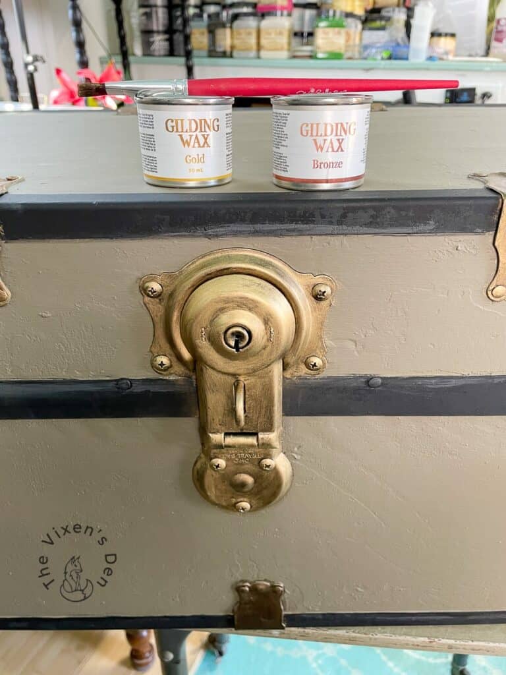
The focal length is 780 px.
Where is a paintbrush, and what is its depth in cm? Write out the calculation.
Location: (261, 86)
Endpoints: (78, 88), (458, 83)
Size in the image = √((458 - 78)² + (88 - 83)²) = 380 px
True size ≈ 21.1 cm
Depth = focal length × true size / size in the image = 780 × 21.1 / 380 = 43.3 cm
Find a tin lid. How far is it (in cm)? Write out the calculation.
Location: (321, 100)
Endpoints: (271, 100), (371, 99)
Size in the image = √((371 - 271)² + (100 - 99)²) = 100 px
True size ≈ 5.1 cm
Depth = focal length × true size / size in the image = 780 × 5.1 / 100 = 39.8 cm
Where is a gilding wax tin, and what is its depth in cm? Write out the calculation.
Location: (185, 139)
Endpoints: (136, 95), (230, 179)
Size in the image = √((230 - 136)² + (179 - 95)²) = 126 px
True size ≈ 6.5 cm
Depth = focal length × true size / size in the image = 780 × 6.5 / 126 = 40.2 cm
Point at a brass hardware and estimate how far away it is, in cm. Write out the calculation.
Location: (237, 362)
Endpoints: (231, 248), (246, 509)
Size in the image = √((246 - 231)² + (509 - 248)²) = 261 px
True size ≈ 13.9 cm
Depth = focal length × true size / size in the image = 780 × 13.9 / 261 = 41.5 cm
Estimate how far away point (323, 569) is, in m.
0.482
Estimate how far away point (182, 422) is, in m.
0.444
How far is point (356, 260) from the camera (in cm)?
40.2
